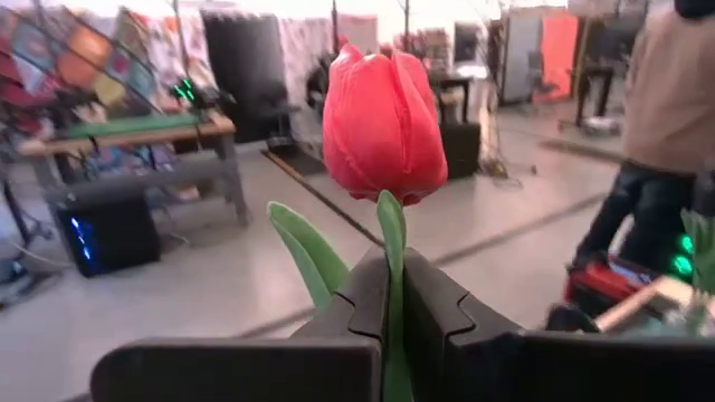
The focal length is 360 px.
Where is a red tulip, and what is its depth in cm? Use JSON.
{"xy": [381, 128], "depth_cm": 10.0}
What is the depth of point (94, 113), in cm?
313.0
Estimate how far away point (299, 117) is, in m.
5.477
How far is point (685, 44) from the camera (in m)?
1.356
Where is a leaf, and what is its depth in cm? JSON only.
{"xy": [331, 267], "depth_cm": 10.7}
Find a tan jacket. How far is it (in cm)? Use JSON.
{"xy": [668, 130], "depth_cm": 146.8}
